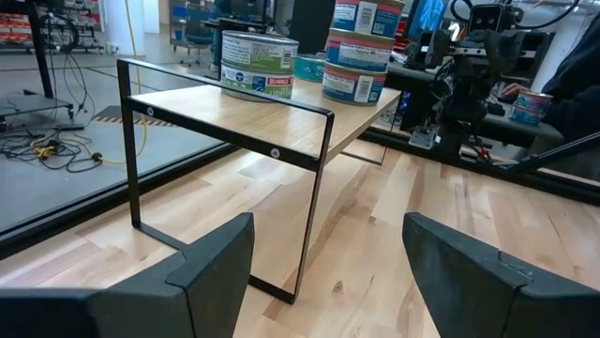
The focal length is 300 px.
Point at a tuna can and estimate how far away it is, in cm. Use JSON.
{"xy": [359, 51], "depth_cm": 35.5}
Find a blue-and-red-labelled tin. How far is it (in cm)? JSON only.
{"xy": [530, 106], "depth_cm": 88.1}
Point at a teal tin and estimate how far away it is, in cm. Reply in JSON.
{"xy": [309, 69], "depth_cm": 50.4}
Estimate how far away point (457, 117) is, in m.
0.627
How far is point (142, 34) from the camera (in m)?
4.791
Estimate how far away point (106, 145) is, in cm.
231.8
